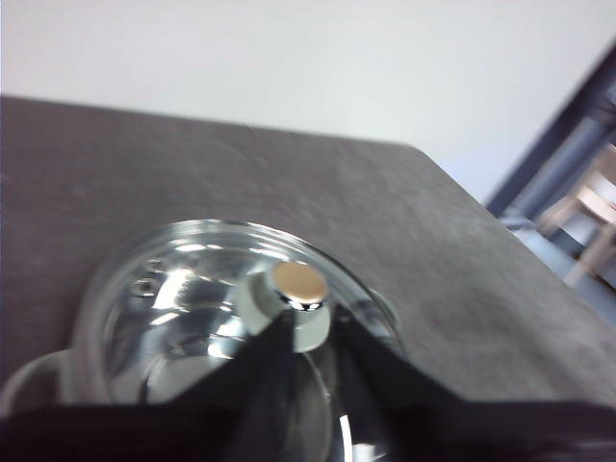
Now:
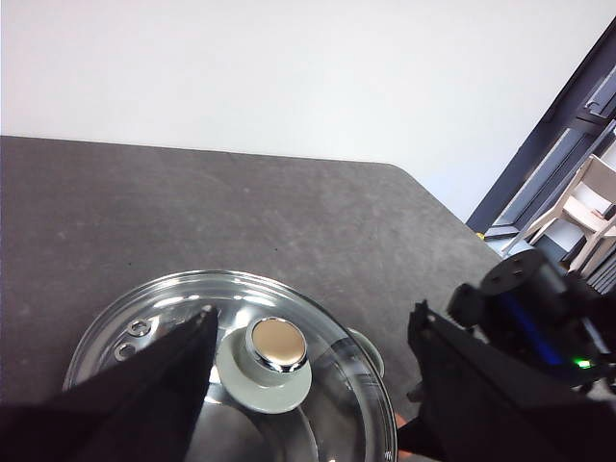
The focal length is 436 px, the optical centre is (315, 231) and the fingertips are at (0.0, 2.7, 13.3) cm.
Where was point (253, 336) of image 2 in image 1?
[274, 276]
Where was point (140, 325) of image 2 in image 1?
[156, 267]
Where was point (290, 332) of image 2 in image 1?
[311, 275]
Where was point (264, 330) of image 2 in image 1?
[285, 271]
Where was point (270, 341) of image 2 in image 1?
[291, 282]
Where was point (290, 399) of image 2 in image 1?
[307, 341]
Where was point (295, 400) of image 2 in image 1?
[312, 343]
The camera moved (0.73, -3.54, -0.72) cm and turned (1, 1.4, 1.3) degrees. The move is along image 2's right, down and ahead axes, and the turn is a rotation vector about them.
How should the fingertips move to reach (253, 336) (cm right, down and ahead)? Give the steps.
In image 1: (274, 276)
Lens distortion: small
Corrected for the turn = (274, 276) rotated by (-1, -1.4, -1.3) degrees = (264, 285)
Parallax in y = 285 - 336 = -51 px
Pixels from centre = 285 - 231 = 54 px
Depth = (focal length * move down - pixels from centre * move ahead) / parallax = (436 * (-3.54) - 54 * (-0.72)) / (-51) = (-1543.44 - (-38.88)) / (-51) = -1504.56 / (-51) = 29.5 cm
Right of the camera = (x - centre x) * depth / focal length = (253 - 315) * 29.5 / 436 = -4.2 cm
Down from the camera = (y - centre y) * depth / focal length = (336 - 231) * 29.5 / 436 = 7.1 cm
Offset = (right, down, depth) - fingertips = (-4.2, 7.1, 29.5) - (0.0, 2.7, 13.3) = (-4.2, 4.4, 16.2) cm
Would the fingertips close on that exact spot? no
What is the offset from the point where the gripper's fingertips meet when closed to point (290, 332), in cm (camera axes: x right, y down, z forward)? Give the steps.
In image 1: (311, 275)
Lens distortion: small
Corrected for the turn = (311, 275) rotated by (-1, -1.4, -1.3) degrees = (301, 283)
Parallax in y = 283 - 332 = -49 px
Pixels from centre = 283 - 231 = 52 px
Depth = (focal length * move down - pixels from centre * move ahead) / parallax = (436 * (-3.54) - 52 * (-0.72)) / (-49) = (-1543.44 - (-37.44)) / (-49) = -1506 / (-49) = 30.7 cm
Right of the camera = (x - centre x) * depth / focal length = (290 - 315) * 30.7 / 436 = -1.8 cm
Down from the camera = (y - centre y) * depth / focal length = (332 - 231) * 30.7 / 436 = 7.1 cm
Offset = (right, down, depth) - fingertips = (-1.8, 7.1, 30.7) - (0.0, 2.7, 13.3) = (-1.8, 4.4, 17.4) cm
Would the fingertips close on that exact spot? no
